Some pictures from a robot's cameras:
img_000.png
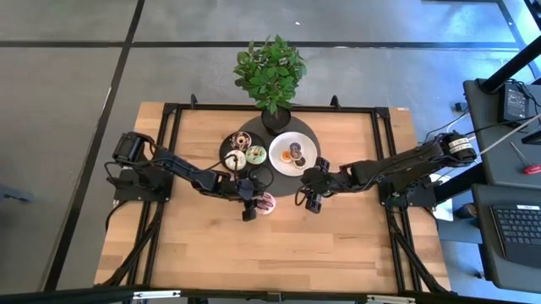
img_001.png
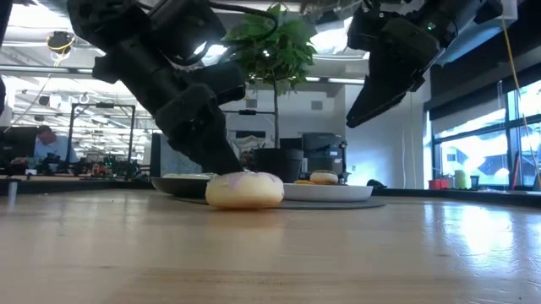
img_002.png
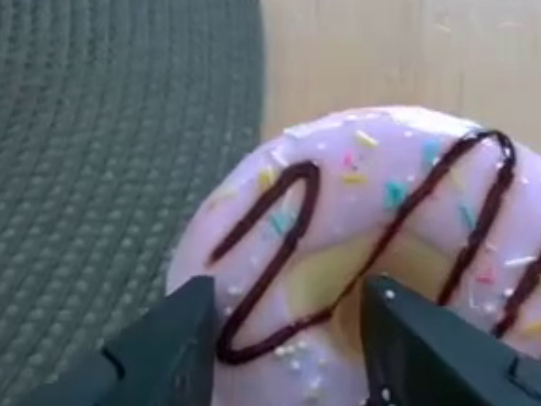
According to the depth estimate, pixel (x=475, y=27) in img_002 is 6.8 inches from the camera.
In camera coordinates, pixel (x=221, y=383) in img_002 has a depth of 3.8 inches.
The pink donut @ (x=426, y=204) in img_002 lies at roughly 4.1 inches from the camera.
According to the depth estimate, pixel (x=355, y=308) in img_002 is 4.1 inches from the camera.
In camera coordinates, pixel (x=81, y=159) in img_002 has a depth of 5.6 inches.
